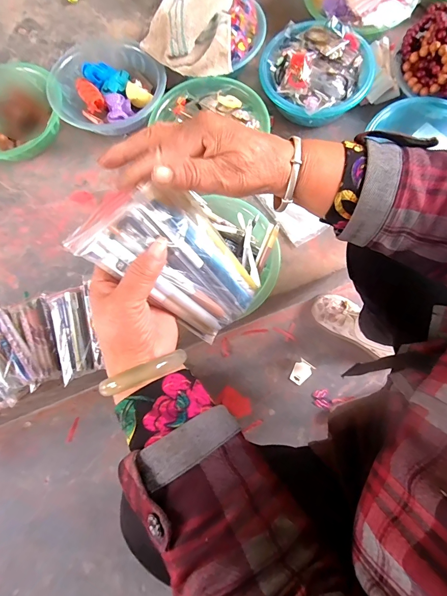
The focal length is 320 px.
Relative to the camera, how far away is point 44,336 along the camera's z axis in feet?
2.02

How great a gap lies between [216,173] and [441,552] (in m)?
0.27

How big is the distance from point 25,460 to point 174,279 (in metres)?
0.77

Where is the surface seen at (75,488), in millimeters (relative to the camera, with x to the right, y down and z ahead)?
(-332, 431, 761)

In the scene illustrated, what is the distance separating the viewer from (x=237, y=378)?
785 mm

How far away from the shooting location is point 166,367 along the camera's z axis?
0.28 metres

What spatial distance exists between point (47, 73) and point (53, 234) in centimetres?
36.0

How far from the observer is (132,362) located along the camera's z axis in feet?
0.86

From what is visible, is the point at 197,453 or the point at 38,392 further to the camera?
the point at 38,392

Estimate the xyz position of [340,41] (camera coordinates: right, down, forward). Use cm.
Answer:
(23.6, -51.3, 62.8)

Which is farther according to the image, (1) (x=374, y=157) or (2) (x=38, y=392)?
(2) (x=38, y=392)

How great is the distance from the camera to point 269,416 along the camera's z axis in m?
0.75

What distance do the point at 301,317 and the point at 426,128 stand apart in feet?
1.62

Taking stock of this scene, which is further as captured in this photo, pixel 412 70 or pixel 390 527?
pixel 412 70

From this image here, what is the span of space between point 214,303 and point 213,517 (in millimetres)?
169

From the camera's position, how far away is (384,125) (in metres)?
0.66

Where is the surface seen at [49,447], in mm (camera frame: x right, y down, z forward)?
(-405, 349, 791)

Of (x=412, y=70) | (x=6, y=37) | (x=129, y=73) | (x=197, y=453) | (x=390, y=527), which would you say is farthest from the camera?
(x=6, y=37)

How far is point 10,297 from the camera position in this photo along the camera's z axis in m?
0.68

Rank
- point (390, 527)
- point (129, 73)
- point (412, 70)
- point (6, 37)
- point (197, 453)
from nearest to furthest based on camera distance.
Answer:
point (390, 527) < point (197, 453) < point (412, 70) < point (129, 73) < point (6, 37)

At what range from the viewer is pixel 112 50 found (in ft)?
2.40

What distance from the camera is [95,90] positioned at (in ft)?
2.29

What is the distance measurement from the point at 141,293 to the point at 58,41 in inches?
37.43
